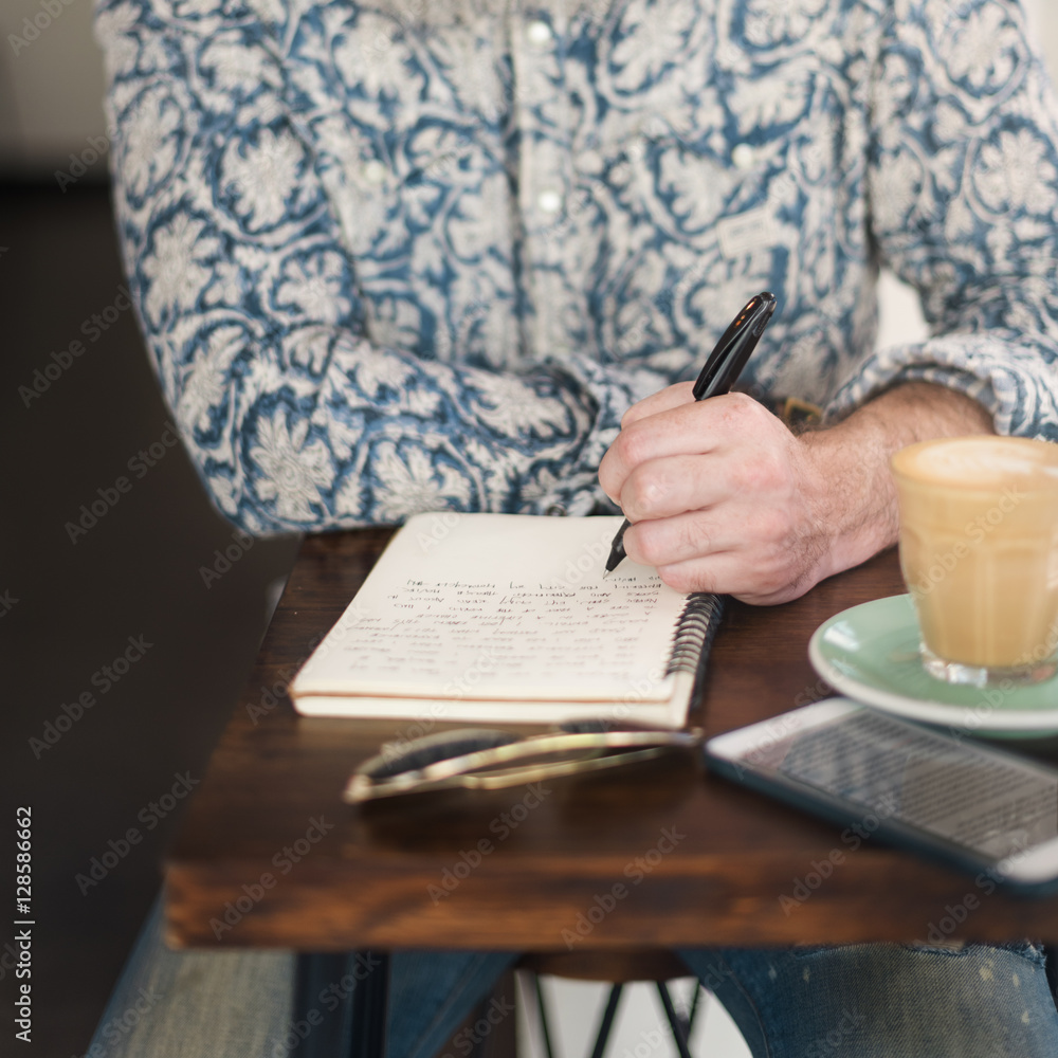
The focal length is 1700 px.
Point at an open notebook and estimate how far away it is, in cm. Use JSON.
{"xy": [509, 630], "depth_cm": 71.8}
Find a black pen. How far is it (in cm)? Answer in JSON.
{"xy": [719, 374], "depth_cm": 78.0}
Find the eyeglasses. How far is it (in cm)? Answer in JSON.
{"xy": [508, 759], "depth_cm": 61.7}
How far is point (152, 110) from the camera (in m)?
1.011
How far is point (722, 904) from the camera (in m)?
0.582
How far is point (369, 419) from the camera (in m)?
0.908
